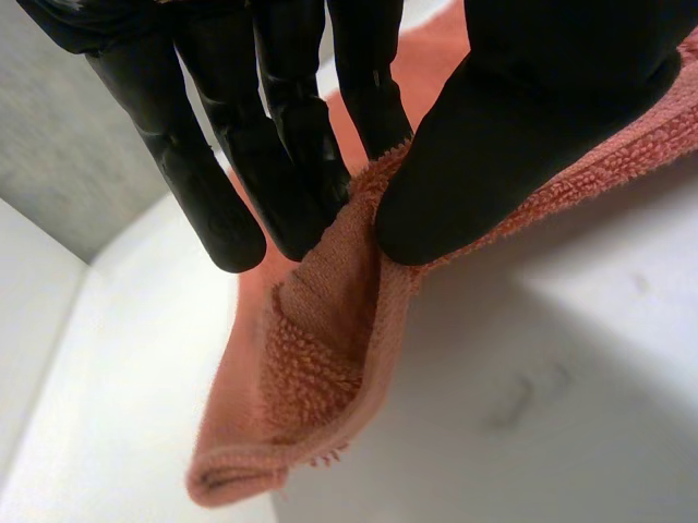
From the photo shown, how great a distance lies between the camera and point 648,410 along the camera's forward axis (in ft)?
0.32

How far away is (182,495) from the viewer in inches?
6.71

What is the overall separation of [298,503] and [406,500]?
0.128 ft

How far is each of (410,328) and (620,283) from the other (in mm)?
68

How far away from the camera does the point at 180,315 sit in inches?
11.24

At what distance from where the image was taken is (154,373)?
0.25 m

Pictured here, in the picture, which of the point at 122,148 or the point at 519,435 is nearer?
the point at 519,435

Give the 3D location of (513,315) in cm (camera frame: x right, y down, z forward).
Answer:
(5.2, 1.6, 13.6)

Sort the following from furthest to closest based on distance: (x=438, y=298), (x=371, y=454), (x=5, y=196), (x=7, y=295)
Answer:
(x=5, y=196) → (x=7, y=295) → (x=438, y=298) → (x=371, y=454)

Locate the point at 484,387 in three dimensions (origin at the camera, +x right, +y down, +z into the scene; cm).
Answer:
(4.0, 3.6, 12.7)

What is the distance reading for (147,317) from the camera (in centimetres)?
31.9

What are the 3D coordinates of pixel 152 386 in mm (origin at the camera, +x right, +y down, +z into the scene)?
(-113, 69, 244)

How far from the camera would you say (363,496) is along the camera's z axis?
0.13 metres

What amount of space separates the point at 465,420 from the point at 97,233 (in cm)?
60.8

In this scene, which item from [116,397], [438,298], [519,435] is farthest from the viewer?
[116,397]

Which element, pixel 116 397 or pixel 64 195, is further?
pixel 64 195

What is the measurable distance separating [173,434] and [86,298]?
0.33 meters

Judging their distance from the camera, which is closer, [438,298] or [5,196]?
[438,298]

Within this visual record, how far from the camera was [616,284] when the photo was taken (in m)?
0.12

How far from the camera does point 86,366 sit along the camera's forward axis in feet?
1.06

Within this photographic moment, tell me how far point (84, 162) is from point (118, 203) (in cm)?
6.4

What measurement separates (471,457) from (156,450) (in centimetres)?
15.4

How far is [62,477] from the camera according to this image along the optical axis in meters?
0.23
